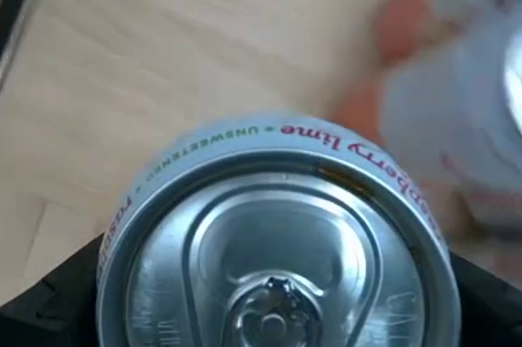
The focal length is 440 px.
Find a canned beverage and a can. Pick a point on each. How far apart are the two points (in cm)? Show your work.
Canned beverage: at (279, 300), depth ≈ 7.1 cm
Can: at (505, 111), depth ≈ 13.9 cm
Difference in the image plane ≈ 9.2 cm
Depth difference = 13.9 − 7.1 = 6.8 cm
Straight-line distance = √(difference in the image plane² + depth difference²) = √(9.2² + 6.8²) = 11.4 cm
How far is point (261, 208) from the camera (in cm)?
7.2
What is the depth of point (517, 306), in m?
0.067
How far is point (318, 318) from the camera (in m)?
0.072
